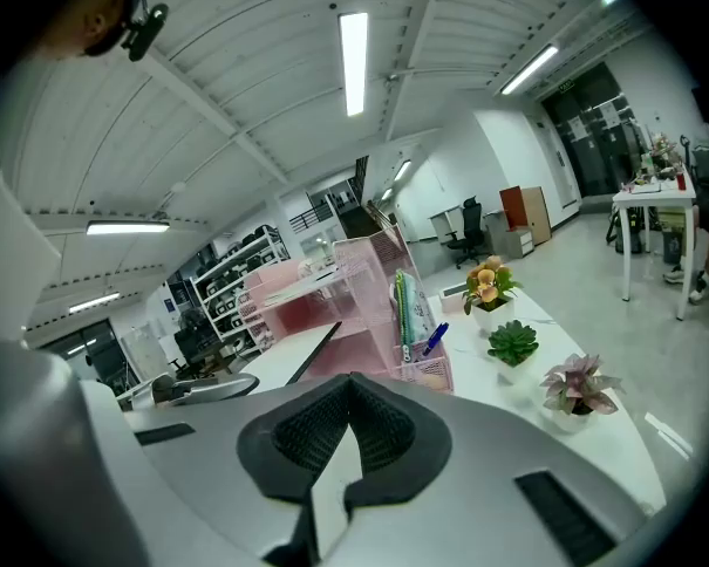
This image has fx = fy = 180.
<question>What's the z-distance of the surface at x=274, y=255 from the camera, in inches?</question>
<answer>112.5 in</answer>
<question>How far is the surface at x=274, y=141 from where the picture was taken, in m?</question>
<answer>1.950 m</answer>
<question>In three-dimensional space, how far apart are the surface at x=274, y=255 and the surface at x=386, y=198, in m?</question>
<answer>3.644 m</answer>
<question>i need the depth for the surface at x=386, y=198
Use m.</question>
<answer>4.857 m</answer>
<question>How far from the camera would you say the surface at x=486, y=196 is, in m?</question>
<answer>2.524 m</answer>
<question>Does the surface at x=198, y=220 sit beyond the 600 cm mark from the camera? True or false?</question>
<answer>false</answer>
